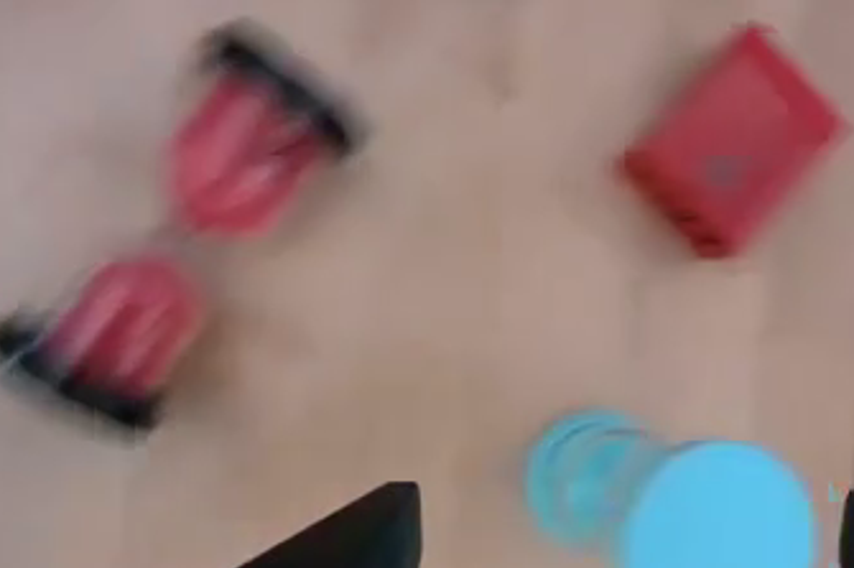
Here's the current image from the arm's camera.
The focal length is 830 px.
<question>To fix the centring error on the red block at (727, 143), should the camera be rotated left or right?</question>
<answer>right</answer>
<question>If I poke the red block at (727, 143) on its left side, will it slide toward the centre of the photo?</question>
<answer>no</answer>
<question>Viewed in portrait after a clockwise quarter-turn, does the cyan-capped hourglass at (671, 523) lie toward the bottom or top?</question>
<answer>bottom</answer>
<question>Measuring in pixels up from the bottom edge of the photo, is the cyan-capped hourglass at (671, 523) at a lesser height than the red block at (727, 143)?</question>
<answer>yes</answer>
